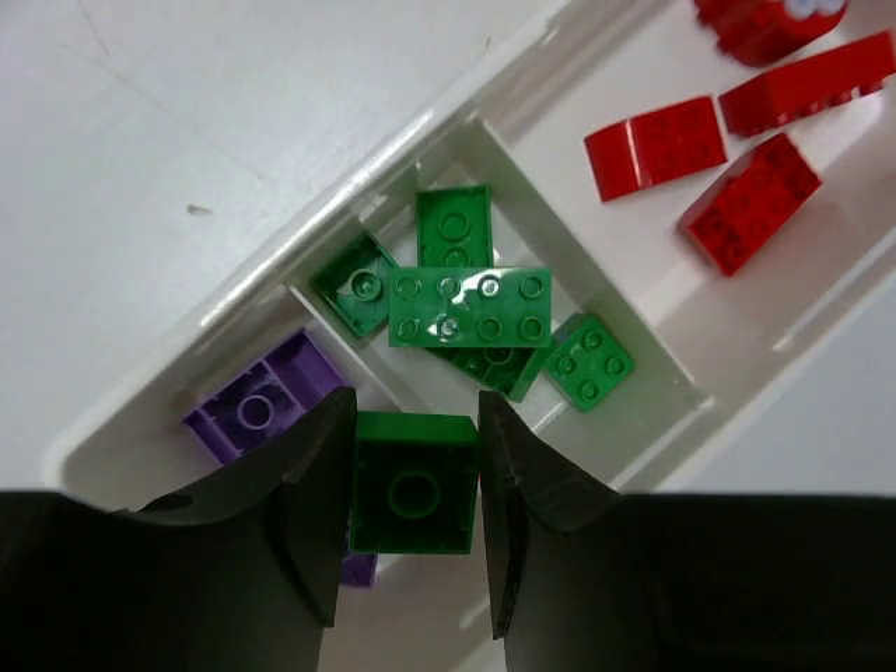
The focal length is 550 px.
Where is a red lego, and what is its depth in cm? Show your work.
Location: (669, 143)
Edge pixels: (593, 168), (718, 127)
Span in pixels = sqrt((718 - 593)^2 + (168 - 127)^2) = 132 px
Real span: about 5.7 cm
Depth = focal length * real span / span in pixels = 550 * 5.7 / 132 = 23.8 cm
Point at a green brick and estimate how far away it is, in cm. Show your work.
Location: (415, 461)
Edge pixels: (412, 552), (419, 415)
Span in pixels = sqrt((419 - 412)^2 + (552 - 415)^2) = 137 px
Real span: about 3.4 cm
Depth = focal length * real span / span in pixels = 550 * 3.4 / 137 = 13.6 cm
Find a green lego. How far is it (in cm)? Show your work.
Location: (452, 216)
Edge pixels: (418, 227), (491, 225)
Span in pixels = sqrt((491 - 418)^2 + (227 - 225)^2) = 73 px
Real span: about 3.1 cm
Depth = focal length * real span / span in pixels = 550 * 3.1 / 73 = 23.4 cm
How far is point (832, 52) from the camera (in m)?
0.235
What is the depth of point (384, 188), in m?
0.173
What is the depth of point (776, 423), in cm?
28.3
